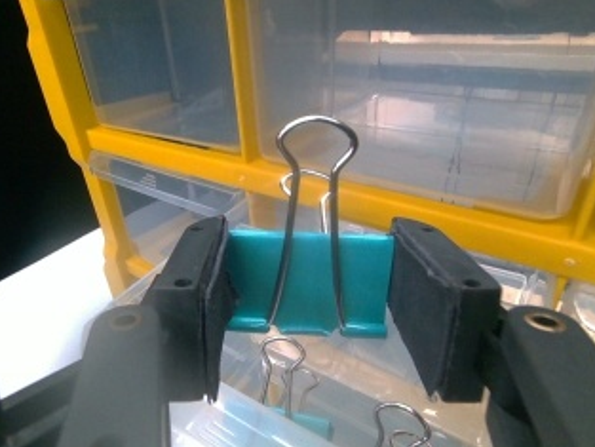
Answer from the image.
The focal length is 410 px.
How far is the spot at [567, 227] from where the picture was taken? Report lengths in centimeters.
12.5
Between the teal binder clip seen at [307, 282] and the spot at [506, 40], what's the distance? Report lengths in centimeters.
8.5
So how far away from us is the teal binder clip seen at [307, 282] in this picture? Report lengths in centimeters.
10.2
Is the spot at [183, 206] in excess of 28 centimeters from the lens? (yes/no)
No.
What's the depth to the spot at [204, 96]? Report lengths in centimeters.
18.5
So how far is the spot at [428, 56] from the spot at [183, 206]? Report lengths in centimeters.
13.0
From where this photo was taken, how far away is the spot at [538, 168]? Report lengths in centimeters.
12.4
